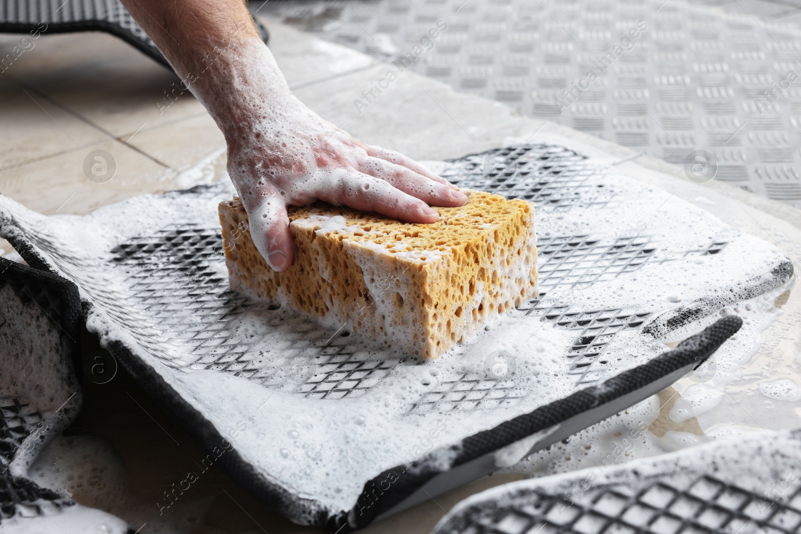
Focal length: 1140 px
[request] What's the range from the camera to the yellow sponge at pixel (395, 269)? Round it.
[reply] 0.71 meters
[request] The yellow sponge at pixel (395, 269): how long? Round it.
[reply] 0.20 meters
